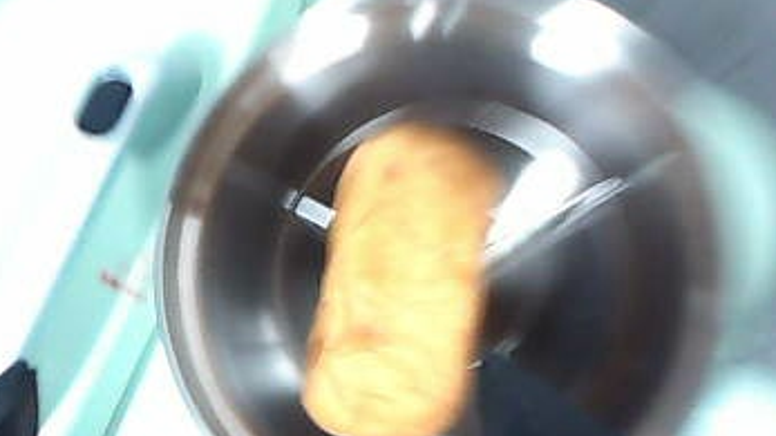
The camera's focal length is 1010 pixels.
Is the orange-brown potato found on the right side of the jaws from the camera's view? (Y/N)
Y
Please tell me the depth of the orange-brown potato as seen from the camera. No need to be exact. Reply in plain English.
The orange-brown potato appears at a camera distance of 11 inches.
